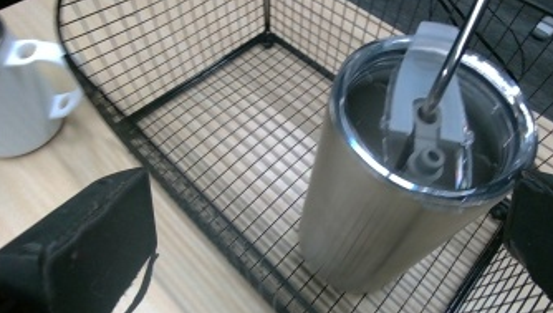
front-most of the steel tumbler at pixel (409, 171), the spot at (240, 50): steel tumbler at pixel (409, 171)
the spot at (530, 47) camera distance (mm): 1313
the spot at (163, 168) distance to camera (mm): 329
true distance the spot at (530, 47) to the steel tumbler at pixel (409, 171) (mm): 1556
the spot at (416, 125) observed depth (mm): 145
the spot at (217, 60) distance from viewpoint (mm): 400
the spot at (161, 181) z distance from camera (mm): 320
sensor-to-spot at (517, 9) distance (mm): 1432
